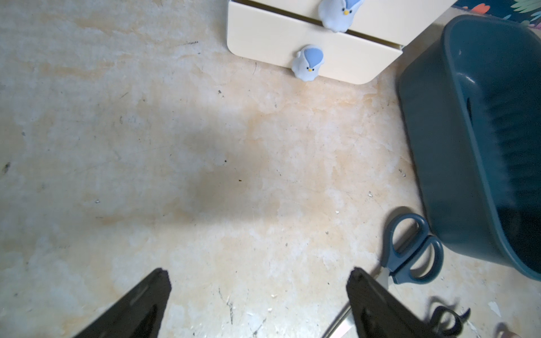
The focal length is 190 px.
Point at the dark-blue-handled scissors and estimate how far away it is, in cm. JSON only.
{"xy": [397, 262], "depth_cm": 19.1}
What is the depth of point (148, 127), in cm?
17.6
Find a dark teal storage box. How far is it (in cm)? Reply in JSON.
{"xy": [470, 86], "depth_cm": 26.5}
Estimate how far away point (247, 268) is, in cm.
17.0
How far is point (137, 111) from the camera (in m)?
0.177
